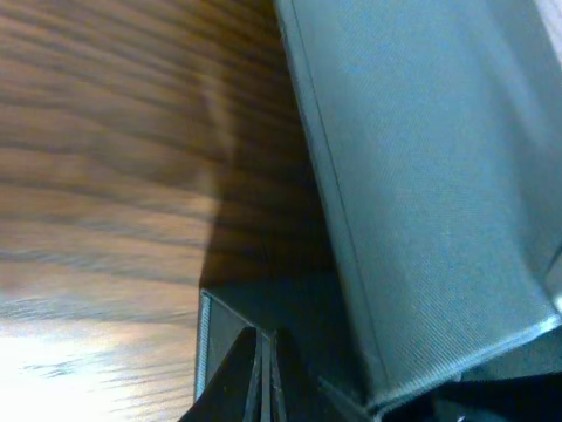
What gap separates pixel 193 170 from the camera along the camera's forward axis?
132 millimetres

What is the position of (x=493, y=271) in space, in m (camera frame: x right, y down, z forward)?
(0.062, 0.018, 0.113)

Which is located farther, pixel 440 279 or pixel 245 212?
pixel 245 212

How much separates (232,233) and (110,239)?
4.4 centimetres

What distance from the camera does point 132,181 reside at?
0.121 meters

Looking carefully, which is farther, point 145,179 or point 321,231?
point 321,231

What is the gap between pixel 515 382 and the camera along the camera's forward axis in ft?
0.517

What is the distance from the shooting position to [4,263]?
0.103 metres

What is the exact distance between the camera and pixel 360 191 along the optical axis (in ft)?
0.339

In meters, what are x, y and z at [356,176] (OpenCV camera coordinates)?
(0.020, -0.009, 0.104)

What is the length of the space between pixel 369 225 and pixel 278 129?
6.5 cm

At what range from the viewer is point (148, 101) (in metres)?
0.119

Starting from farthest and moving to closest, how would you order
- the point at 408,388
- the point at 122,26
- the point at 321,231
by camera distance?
1. the point at 321,231
2. the point at 122,26
3. the point at 408,388

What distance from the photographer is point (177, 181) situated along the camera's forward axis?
12.9cm

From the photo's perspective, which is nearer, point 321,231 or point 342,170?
point 342,170

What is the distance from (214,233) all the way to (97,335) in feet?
0.170

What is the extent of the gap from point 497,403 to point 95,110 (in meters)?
0.187

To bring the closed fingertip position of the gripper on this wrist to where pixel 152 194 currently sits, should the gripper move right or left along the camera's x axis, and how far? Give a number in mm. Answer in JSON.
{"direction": "left", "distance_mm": 38}

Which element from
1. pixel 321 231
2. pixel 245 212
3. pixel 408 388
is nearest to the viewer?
pixel 408 388

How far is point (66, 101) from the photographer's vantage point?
0.106 metres

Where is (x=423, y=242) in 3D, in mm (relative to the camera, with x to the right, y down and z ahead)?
(39, 8, 106)

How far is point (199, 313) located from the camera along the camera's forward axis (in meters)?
0.143

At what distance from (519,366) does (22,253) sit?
0.192 metres

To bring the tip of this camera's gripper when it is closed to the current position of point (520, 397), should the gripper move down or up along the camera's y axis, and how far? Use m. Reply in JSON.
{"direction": "down", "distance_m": 0.040}

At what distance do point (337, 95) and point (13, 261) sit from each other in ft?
0.342

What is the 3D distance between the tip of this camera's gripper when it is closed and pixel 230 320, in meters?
0.035

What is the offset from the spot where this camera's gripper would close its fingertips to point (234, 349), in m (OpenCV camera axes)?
(-0.004, -0.005, -0.017)
